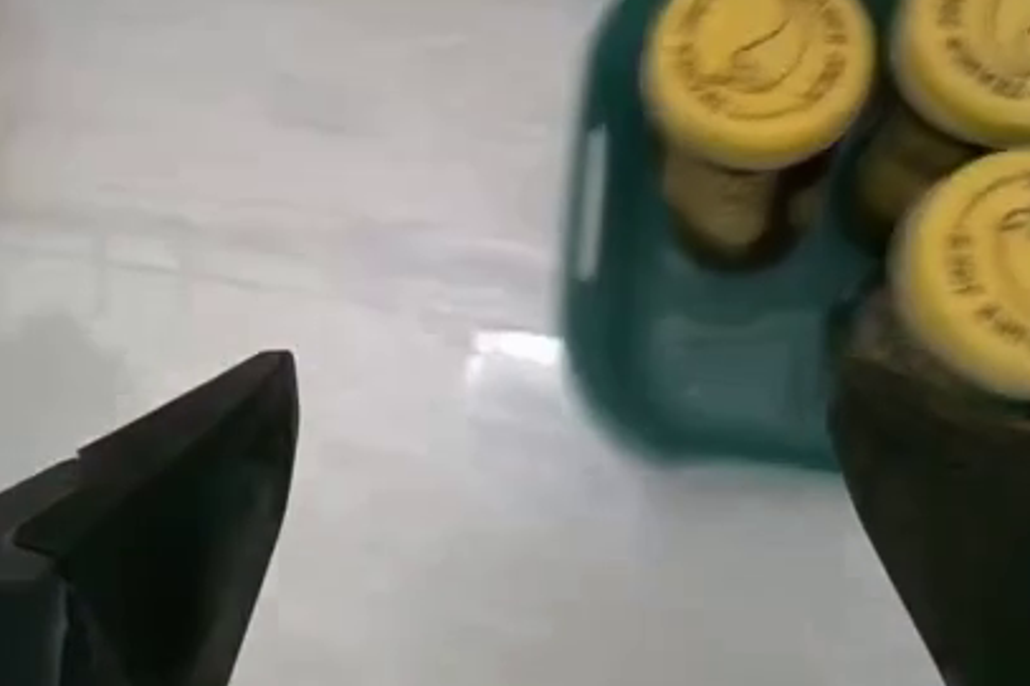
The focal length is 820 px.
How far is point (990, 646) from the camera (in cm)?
7.7
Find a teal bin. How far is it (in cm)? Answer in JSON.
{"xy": [697, 343], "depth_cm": 27.6}
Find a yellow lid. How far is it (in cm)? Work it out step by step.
Position in the image: (760, 62)
Edges: (646, 64), (871, 64)
Span in the image = 871 - 646 = 225 px
Real span ≈ 5.0 cm
Depth = focal length · real span / span in the image = 820 · 5.0 / 225 = 18.2 cm
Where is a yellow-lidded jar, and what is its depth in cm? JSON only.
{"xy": [1028, 29], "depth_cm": 17.3}
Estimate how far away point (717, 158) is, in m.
0.191
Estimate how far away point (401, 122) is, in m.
0.330
